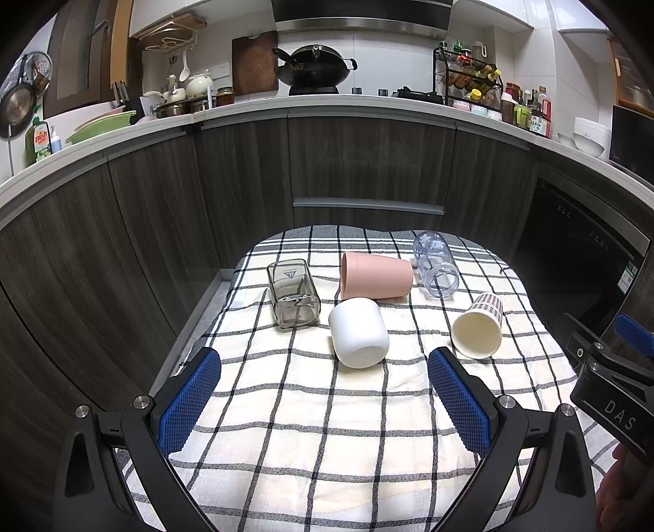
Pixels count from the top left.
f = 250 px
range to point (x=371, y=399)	25.6 cm
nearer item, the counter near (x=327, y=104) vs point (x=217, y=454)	point (x=217, y=454)
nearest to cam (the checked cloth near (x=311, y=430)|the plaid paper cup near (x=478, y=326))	the checked cloth
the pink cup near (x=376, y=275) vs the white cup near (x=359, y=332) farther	the pink cup
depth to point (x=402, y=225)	92.7 cm
